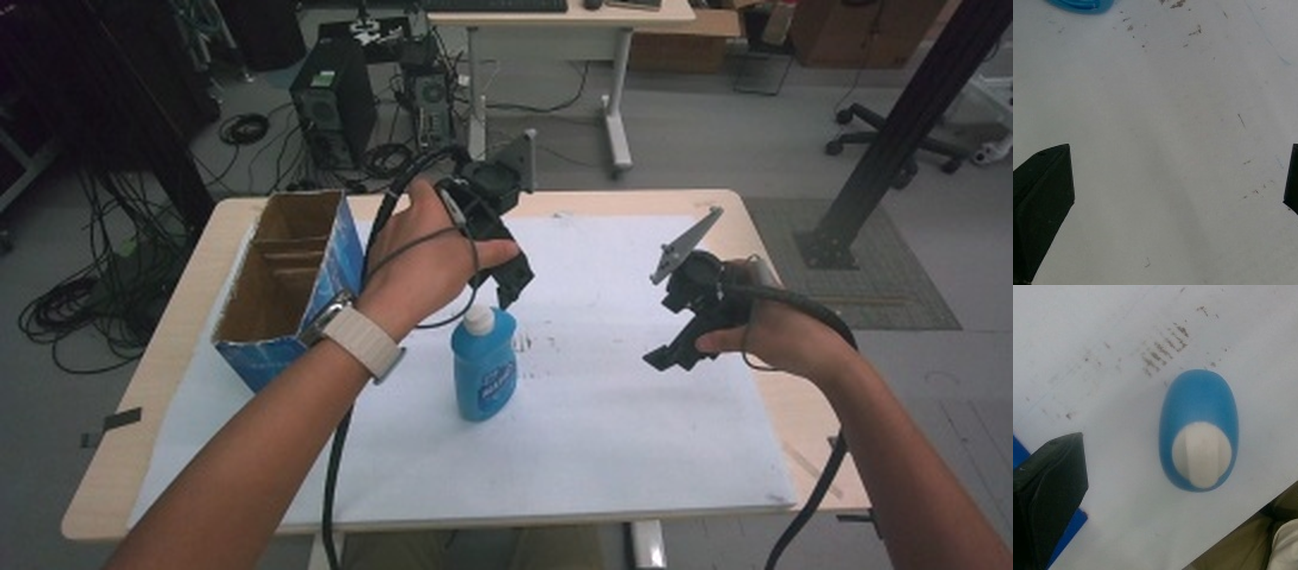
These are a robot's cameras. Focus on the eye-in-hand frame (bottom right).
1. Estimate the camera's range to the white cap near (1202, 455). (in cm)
13.4
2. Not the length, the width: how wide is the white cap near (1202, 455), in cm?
3.3
